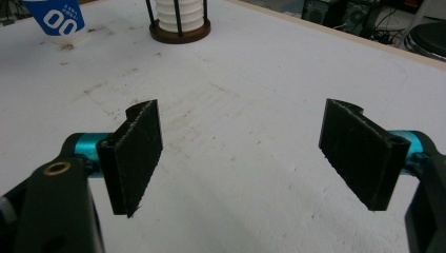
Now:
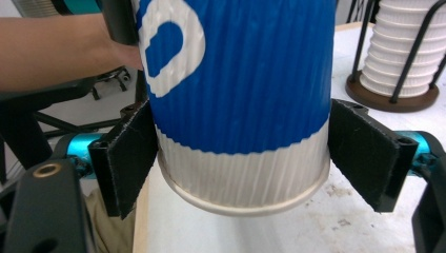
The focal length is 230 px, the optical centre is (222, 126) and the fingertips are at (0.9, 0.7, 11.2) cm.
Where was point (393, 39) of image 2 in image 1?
out of view
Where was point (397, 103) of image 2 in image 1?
[183, 36]
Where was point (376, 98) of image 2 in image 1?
[170, 35]
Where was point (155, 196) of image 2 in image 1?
out of view
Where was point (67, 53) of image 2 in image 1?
out of view
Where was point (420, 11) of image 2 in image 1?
out of view
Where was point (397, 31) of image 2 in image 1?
out of view
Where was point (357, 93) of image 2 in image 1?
[156, 34]
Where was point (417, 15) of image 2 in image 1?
out of view
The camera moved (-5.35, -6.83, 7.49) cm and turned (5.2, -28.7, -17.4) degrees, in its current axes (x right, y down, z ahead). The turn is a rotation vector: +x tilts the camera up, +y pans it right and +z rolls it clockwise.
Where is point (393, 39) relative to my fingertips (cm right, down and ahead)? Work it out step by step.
Match in image 1: out of view, so can't triangulate
Depth by eye ≈ 25.7 cm
Right of the camera ≈ 19.4 cm
Down from the camera ≈ -9.8 cm
Offset = (right, down, depth) - fingertips = (19.4, -9.8, 25.7) - (0.9, 0.7, 11.2) = (18.5, -10.5, 14.5) cm
If I closed now, would that point be between the fingertips? no
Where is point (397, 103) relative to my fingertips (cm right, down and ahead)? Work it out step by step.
Match in image 1: (183, 36)
Lens distortion: small
With the camera's turn undone = (183, 36) rotated by (-5.2, 28.7, 17.4) degrees = (327, 64)
Parallax in x = 327 - 397 = -70 px
Pixels from centre = 327 - 222 = 105 px
Depth = (focal length · move right - pixels from centre · move ahead) / parallax = (230 · (-5.35) - 105 · 7.49) / (-70) = (-1230.5 - 786.45) / (-70) = -2016.95 / (-70) = 28.8 cm
Right of the camera ≈ 22.1 cm
Down from the camera ≈ -2.8 cm
Offset = (right, down, depth) - fingertips = (22.1, -2.8, 28.8) - (0.9, 0.7, 11.2) = (21.2, -3.5, 17.6) cm
If I closed now, would that point be between the fingertips? no
